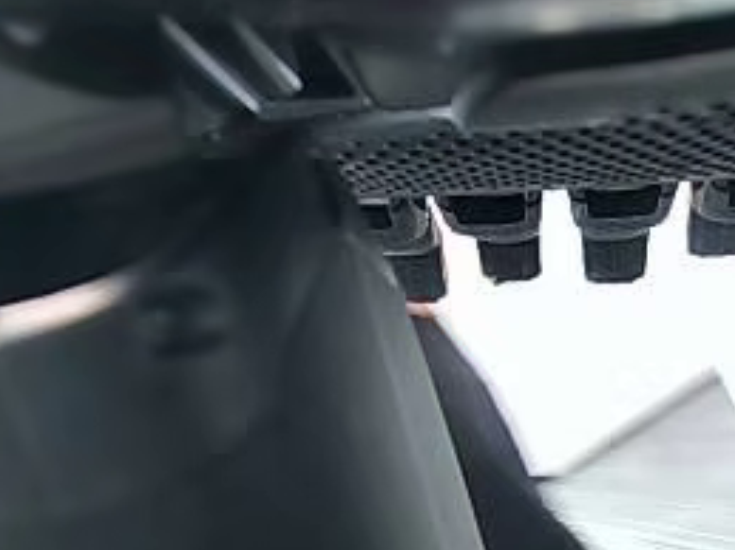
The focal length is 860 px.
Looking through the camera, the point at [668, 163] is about 0.08 meters away.
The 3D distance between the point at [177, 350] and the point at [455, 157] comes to 0.03 meters.
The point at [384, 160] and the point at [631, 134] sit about 0.02 meters from each other.
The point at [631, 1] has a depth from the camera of 0.05 meters.
